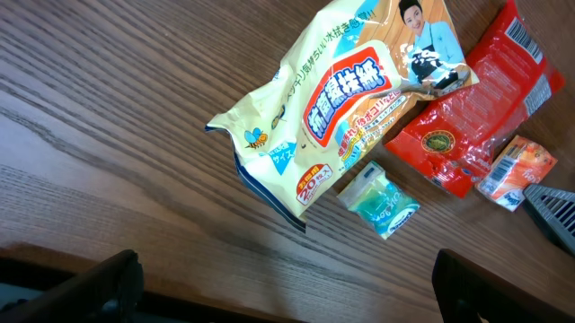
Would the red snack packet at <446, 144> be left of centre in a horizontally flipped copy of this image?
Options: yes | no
yes

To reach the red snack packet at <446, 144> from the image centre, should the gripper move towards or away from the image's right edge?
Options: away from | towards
towards

